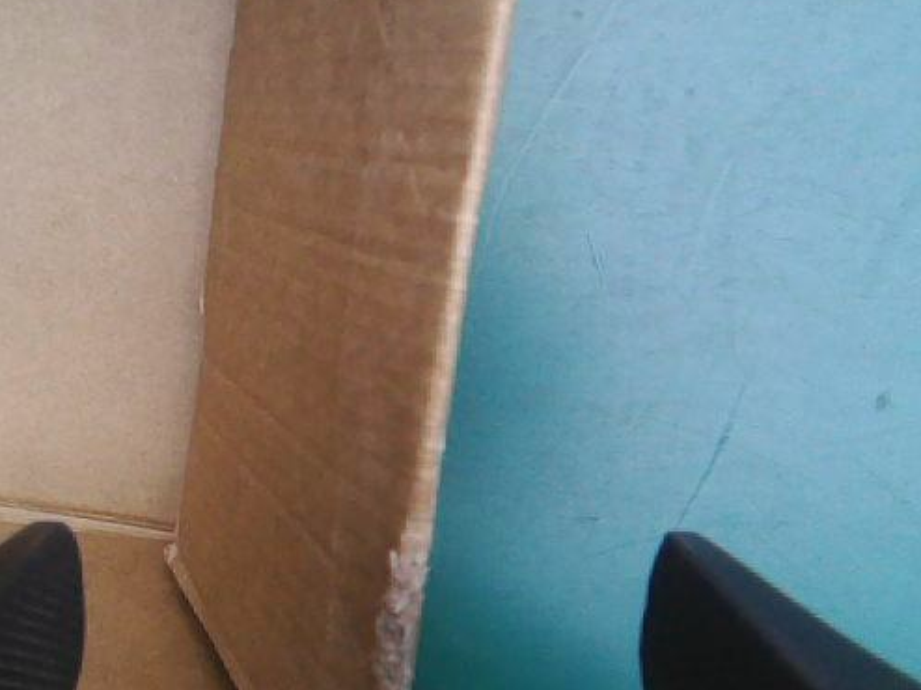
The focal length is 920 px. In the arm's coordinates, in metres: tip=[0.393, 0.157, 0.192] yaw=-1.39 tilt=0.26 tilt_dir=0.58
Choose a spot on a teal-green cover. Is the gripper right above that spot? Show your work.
Teal-green cover: at (711, 327)
Where the gripper would land: (367, 578)
Error right in the image ≈ 0.073 m
Error up in the image ≈ 0.027 m
Image right, in the arm's axes = (cos(yaw), sin(yaw)) = (cos(-1.39), sin(-1.39)) = (0.180, -0.984)
Image up, in the arm's axes = (-sin(yaw), cos(yaw)) = (0.984, 0.180)
Move = error right · image right + error up · image up = 0.073 · (0.180, -0.984) + 0.027 · (0.984, 0.180) = (0.040, -0.067) m
New position = tip + move = (0.393, 0.157) + (0.040, -0.067) = (0.433, 0.090) m
Distance to move = √(0.040² + (-0.067)²) = 0.078 m
Lined up (within 0.02 m)? 0.078 ≥ 0.02, so no
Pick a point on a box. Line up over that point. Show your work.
Box: at (2, 347)
Where the gripper would land: (367, 578)
Error right in the image ≈ -0.103 m
Error up in the image ≈ 0.017 m
Image right, in the arm's axes = (cos(yaw), sin(yaw)) = (cos(-1.39), sin(-1.39)) = (0.180, -0.984)
Image up, in the arm's axes = (-sin(yaw), cos(yaw)) = (0.984, 0.180)
Move = error right · image right + error up · image up = -0.103 · (0.180, -0.984) + 0.017 · (0.984, 0.180) = (-0.002, 0.104) m
New position = tip + move = (0.393, 0.157) + (-0.002, 0.104) = (0.391, 0.261) m
Distance to move = √((-0.002)² + 0.104²) = 0.104 m
Lined up to begin with (within 0.02 m)? 0.104 ≥ 0.02, so no
